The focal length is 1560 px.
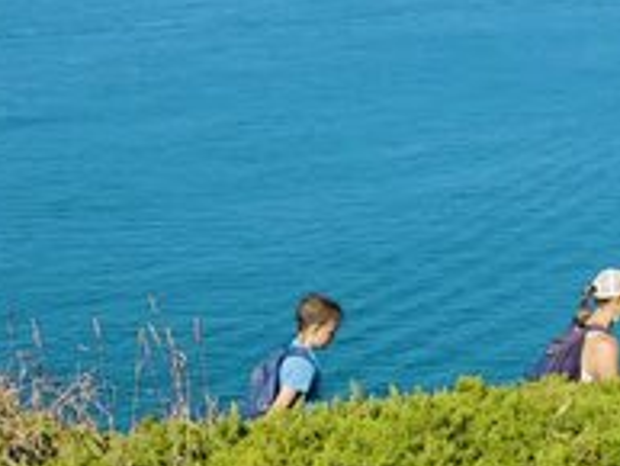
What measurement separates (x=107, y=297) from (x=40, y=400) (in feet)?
135

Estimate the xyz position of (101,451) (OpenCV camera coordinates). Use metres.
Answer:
(-1.20, 1.27, 9.22)

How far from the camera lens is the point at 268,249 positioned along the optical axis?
56.9 m

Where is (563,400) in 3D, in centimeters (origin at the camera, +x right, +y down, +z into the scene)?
(138, 91, 842)

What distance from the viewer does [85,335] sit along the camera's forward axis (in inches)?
1877

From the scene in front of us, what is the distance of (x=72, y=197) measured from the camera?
2523 inches

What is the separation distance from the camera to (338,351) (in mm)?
46514

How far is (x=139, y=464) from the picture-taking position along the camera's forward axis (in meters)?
8.79

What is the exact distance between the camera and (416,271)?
5401 cm

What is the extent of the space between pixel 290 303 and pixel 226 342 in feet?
13.0

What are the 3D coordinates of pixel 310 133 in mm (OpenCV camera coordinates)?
(39, -4817, 75502)

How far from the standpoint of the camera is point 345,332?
49.2m

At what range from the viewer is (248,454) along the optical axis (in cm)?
798

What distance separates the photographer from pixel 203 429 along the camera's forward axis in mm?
9069

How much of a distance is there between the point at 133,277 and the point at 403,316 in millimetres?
10208

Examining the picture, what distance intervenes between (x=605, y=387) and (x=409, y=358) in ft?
122
